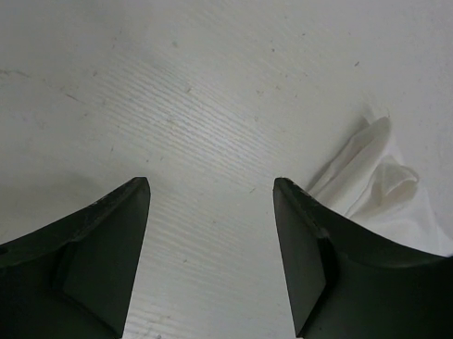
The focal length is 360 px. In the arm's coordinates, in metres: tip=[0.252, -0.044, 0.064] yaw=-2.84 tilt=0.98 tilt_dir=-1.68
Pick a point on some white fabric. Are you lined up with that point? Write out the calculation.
White fabric: pixel (367, 184)
Spot straight below the gripper: (159, 175)
Gap right in the picture ≈ 0.147 m
Gap up in the picture ≈ -0.012 m
Picture right, in the arm's axes = (cos(yaw), sin(yaw)) = (cos(-2.84), sin(-2.84)) = (-0.955, -0.297)
Picture up, in the arm's axes = (-sin(yaw), cos(yaw)) = (0.297, -0.955)
Move = gap right · picture right + gap up · picture up = 0.147 · (-0.955, -0.297) + (-0.012) · (0.297, -0.955) = (-0.144, -0.032) m
Goal = tip + move = (0.252, -0.044) + (-0.144, -0.032) = (0.108, -0.076) m
Distance to move = √((-0.144)² + (-0.032)²) = 0.148 m
Lined up (within 0.02 m)? 0.148 ≥ 0.02, so no
